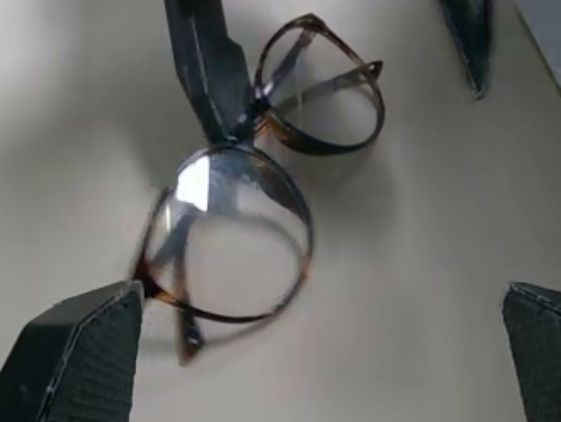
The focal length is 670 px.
depth of the point at <99, 274>
Report lengths in mm. -> 196
I'd like the distance from the camera to the point at <379, 399>. Report lengths in mm. -> 165
Straight-line distance, the point at <293, 153> to the point at <264, 417>? Report lengths in mm. -> 89
